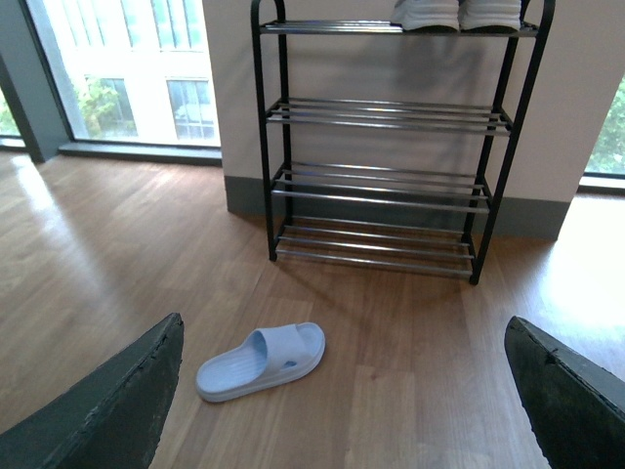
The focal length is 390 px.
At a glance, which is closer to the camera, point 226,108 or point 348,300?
point 348,300

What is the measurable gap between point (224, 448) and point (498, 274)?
71.5cm

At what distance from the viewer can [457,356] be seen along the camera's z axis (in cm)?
73.0

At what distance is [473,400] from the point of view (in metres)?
0.655

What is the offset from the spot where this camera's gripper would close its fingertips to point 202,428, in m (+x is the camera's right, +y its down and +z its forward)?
(-0.185, 0.282, 0.522)

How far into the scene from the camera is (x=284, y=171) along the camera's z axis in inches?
41.11

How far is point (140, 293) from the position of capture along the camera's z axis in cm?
87.8

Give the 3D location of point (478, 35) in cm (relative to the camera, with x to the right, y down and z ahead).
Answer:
(26.5, -32.7, 62.0)

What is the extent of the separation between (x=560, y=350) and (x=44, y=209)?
4.688 feet

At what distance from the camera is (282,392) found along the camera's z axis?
673mm

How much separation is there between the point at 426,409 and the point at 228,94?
0.900 metres

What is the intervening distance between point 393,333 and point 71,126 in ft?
5.375

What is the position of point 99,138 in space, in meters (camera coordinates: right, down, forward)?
(-0.981, -0.463, 1.772)

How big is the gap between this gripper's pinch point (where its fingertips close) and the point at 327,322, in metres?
0.721

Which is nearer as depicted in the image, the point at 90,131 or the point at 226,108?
the point at 226,108

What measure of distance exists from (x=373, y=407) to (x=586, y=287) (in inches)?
24.01

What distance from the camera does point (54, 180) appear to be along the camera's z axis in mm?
1385

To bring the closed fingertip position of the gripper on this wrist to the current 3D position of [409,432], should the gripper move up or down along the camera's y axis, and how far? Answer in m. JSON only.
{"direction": "down", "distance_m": 0.282}

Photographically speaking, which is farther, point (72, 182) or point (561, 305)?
point (72, 182)

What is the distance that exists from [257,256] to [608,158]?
1.223m

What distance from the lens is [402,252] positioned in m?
1.021

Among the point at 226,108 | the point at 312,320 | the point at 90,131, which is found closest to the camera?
the point at 312,320

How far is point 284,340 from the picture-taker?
715mm

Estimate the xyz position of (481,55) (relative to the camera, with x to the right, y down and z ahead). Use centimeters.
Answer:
(38.0, -41.4, 86.7)

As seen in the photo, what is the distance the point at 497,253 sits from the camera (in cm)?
101.0

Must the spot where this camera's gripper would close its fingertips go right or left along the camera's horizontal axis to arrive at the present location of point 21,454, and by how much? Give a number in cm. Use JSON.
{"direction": "left", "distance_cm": 5.0}

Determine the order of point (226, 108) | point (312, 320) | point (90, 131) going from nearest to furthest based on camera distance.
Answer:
point (312, 320)
point (226, 108)
point (90, 131)
